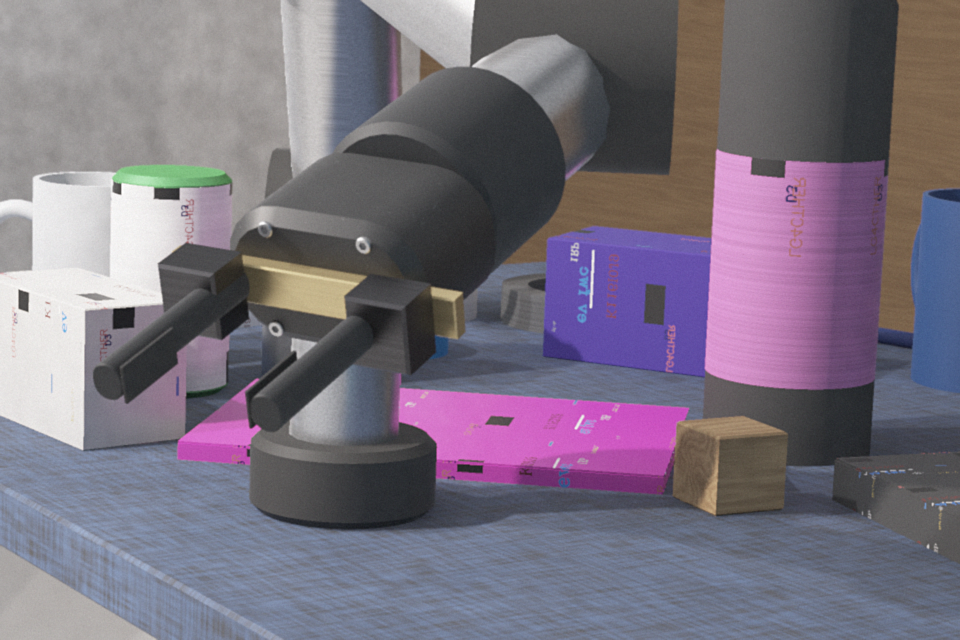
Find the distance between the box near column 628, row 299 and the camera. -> 1.55 m.
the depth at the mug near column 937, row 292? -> 1.52 m.
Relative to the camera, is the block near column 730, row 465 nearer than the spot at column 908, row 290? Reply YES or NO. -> YES.
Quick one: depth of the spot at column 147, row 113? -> 5.26 m.
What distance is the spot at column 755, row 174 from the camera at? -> 1.30 m.
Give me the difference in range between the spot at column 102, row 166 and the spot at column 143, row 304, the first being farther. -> 3.92 m.
